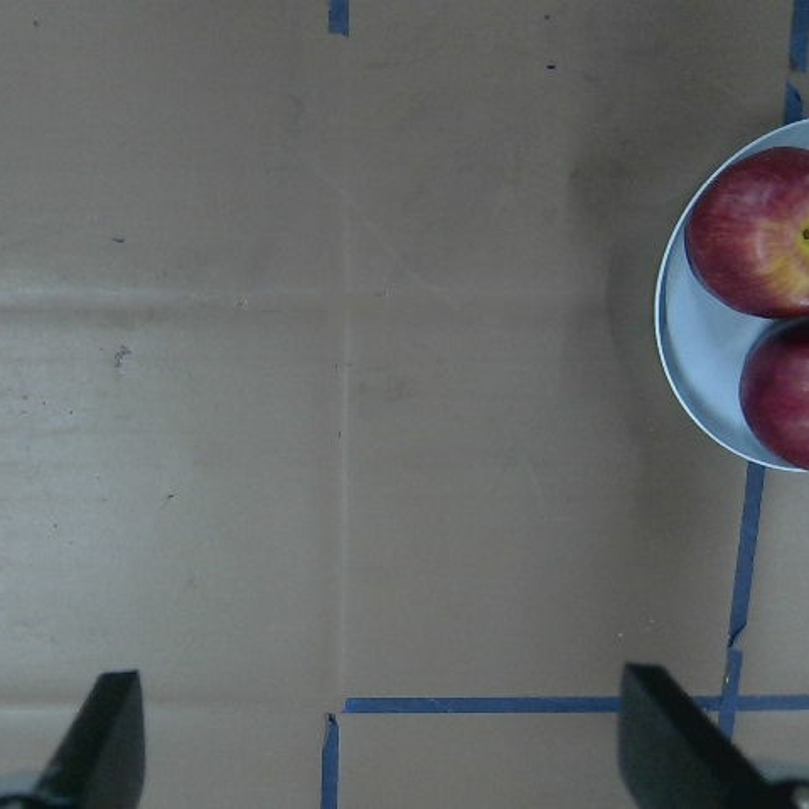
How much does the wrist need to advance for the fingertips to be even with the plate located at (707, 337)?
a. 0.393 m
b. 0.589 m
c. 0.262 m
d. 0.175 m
c.

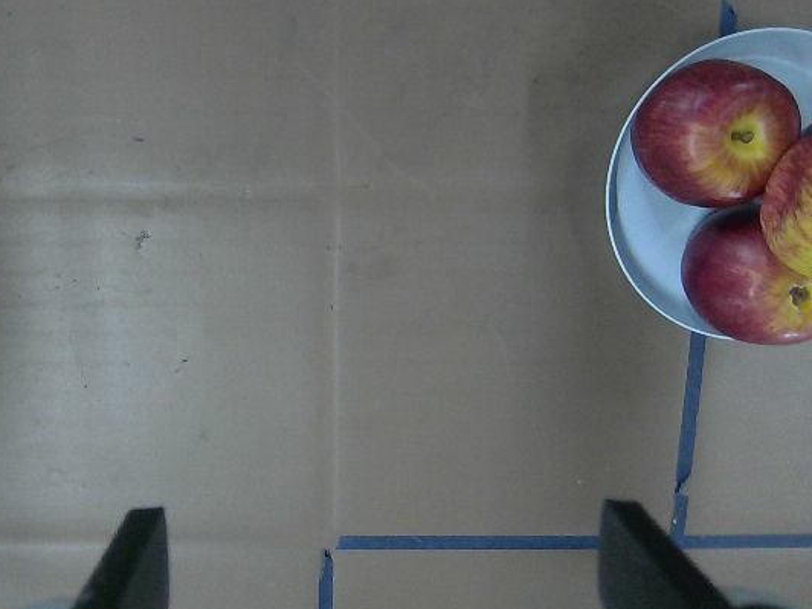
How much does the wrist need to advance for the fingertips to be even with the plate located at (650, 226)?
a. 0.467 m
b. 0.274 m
b.

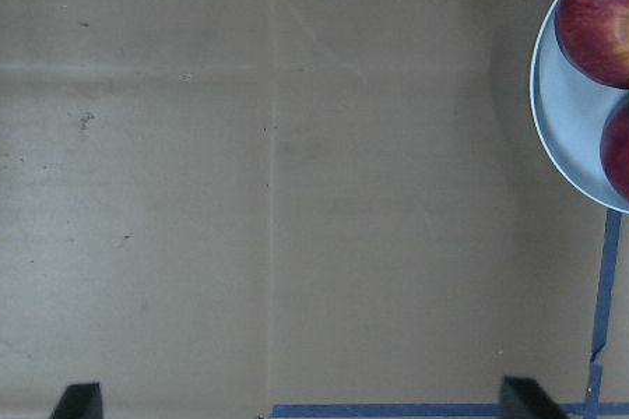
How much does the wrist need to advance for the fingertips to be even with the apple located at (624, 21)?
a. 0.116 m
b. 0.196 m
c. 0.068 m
b.

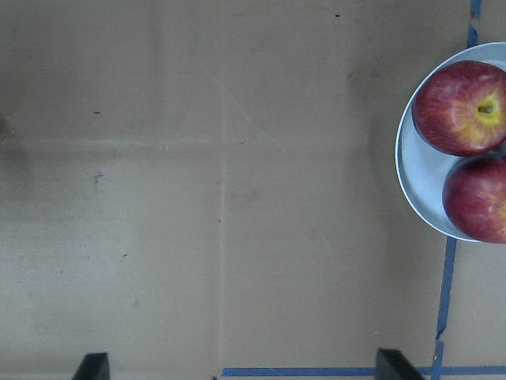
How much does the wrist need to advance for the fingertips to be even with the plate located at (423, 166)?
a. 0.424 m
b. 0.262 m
b.

